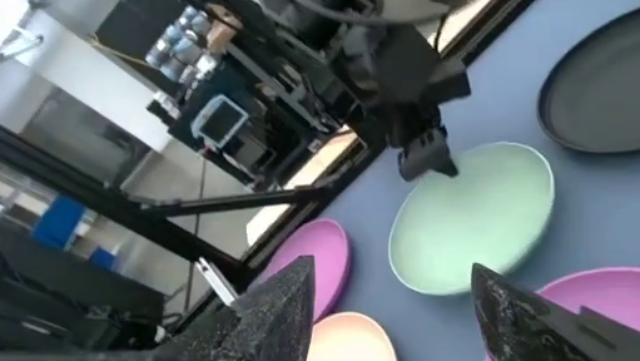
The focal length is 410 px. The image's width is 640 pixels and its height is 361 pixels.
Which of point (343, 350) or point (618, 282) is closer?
point (618, 282)

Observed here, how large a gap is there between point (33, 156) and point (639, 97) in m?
0.74

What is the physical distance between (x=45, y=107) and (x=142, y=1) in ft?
5.80

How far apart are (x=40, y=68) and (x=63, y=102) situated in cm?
39.0

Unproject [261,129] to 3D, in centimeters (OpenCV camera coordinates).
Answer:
(-40.5, -35.0, 289.2)

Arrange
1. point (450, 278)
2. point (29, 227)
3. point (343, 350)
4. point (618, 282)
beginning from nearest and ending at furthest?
1. point (618, 282)
2. point (450, 278)
3. point (343, 350)
4. point (29, 227)

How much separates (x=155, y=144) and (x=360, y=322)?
203.28 inches

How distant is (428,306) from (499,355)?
36.3 centimetres

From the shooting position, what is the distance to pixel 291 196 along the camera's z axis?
2.290 ft

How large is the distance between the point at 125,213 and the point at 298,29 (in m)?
0.42

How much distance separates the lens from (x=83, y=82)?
4.72 metres

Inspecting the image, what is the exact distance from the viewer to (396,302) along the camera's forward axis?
46.3 centimetres

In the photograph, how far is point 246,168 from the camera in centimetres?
290.0

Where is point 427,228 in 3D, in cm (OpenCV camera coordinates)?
(13.0, 5.8, 47.9)

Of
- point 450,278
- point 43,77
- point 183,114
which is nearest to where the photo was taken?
point 450,278

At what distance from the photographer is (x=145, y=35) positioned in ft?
13.44

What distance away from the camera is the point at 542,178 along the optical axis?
38.5 cm

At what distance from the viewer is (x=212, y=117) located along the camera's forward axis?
2.61 metres

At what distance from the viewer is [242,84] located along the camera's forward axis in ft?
8.78

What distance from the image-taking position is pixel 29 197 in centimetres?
383.0

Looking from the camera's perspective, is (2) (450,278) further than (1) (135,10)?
No

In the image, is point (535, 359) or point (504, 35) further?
point (504, 35)

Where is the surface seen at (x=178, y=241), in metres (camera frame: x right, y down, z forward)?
(-0.234, 0.102, 0.687)
